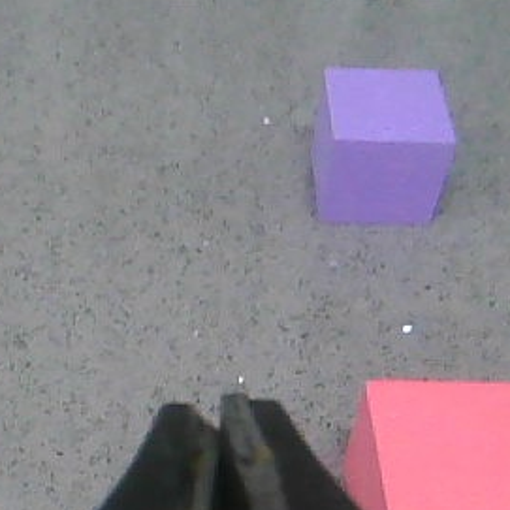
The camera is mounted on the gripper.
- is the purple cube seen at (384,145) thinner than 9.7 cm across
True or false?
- true
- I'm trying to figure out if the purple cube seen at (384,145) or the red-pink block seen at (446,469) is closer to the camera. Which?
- the red-pink block
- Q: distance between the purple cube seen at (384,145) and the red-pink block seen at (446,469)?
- 0.183 m
